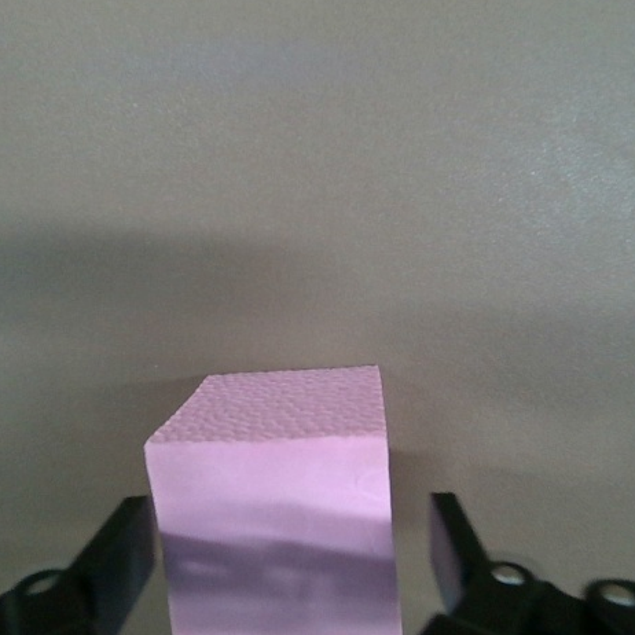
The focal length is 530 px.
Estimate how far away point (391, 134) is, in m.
0.17
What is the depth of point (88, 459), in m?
0.19
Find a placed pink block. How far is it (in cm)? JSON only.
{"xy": [267, 469], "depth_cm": 12.0}
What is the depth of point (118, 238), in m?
0.18
